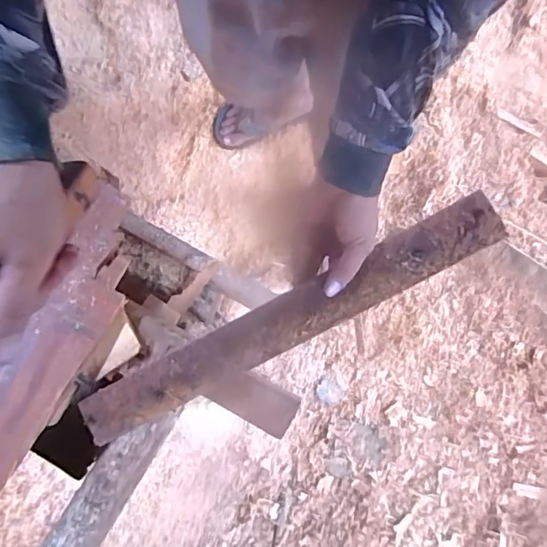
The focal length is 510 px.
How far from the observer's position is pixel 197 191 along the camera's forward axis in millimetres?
1180

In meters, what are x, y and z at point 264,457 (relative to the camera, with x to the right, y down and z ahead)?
(-0.020, 0.396, 1.109)

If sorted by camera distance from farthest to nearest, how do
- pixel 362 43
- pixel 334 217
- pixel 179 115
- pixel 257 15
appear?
pixel 179 115, pixel 257 15, pixel 334 217, pixel 362 43

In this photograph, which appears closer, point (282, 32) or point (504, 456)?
point (282, 32)

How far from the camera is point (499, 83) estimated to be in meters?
1.24

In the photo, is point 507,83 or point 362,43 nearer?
point 362,43

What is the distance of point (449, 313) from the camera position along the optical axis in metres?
1.10

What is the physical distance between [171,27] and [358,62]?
1.00m

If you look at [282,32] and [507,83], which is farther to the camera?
[507,83]

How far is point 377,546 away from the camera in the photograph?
1055mm

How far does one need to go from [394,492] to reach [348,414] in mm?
180

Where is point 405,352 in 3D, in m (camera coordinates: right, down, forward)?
(0.287, 0.171, 1.101)

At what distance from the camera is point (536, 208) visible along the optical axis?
113.1cm

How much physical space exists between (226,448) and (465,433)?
0.51 meters

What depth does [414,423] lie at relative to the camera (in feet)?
3.56

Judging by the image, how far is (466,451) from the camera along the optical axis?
1068 millimetres

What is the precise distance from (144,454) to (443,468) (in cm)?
68.3

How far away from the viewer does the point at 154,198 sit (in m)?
1.15

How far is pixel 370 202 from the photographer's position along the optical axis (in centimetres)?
48.9

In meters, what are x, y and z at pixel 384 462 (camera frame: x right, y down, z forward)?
(0.234, 0.399, 1.086)

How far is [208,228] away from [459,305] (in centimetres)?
58.6

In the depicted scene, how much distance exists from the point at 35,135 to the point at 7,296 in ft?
0.32

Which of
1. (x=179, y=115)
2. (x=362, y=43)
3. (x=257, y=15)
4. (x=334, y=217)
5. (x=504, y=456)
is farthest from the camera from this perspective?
(x=179, y=115)
